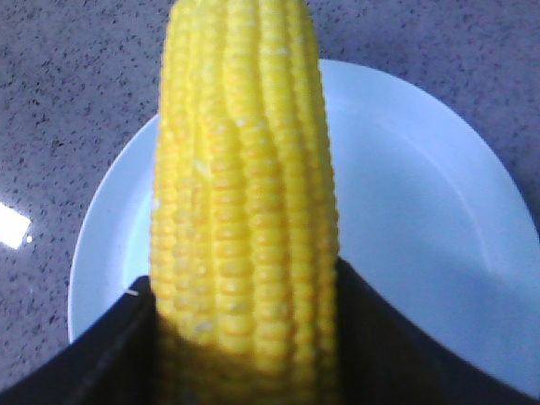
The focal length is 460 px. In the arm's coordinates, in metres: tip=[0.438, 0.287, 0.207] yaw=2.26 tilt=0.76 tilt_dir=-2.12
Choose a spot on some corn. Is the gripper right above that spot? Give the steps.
Corn: pixel (242, 184)
Going straight down, the gripper lands at: (250, 308)
Gap right in the image ≈ 0.009 m
Gap up in the image ≈ 0.021 m
Image right, in the arm's axes = (cos(yaw), sin(yaw)) = (cos(2.26), sin(2.26)) = (-0.636, 0.772)
Image up, in the arm's axes = (-sin(yaw), cos(yaw)) = (-0.772, -0.636)
Move = gap right × image right + gap up × image up = 0.009 × (-0.636, 0.772) + 0.021 × (-0.772, -0.636) = (-0.022, -0.006) m
Target = tip + move = (0.438, 0.287) + (-0.022, -0.006) = (0.416, 0.281) m
Distance to move = √((-0.022)² + (-0.006)²) = 0.023 m
Lined up (within 0.02 m)? 0.023 ≥ 0.02, so no
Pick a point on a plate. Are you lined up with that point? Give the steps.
Plate: pixel (428, 222)
Going straight down, the gripper lands at: (250, 308)
Gap right in the image ≈ 0.051 m
Gap up in the image ≈ 0.036 m
Image right, in the arm's axes = (cos(yaw), sin(yaw)) = (cos(2.26), sin(2.26)) = (-0.636, 0.772)
Image up, in the arm's axes = (-sin(yaw), cos(yaw)) = (-0.772, -0.636)
Move = gap right × image right + gap up × image up = 0.051 × (-0.636, 0.772) + 0.036 × (-0.772, -0.636) = (-0.060, 0.016) m
Target = tip + move = (0.438, 0.287) + (-0.060, 0.016) = (0.378, 0.303) m
Distance to move = √((-0.060)² + 0.016²) = 0.062 m
Lined up (within 0.02 m)? 0.062 ≥ 0.02, so no
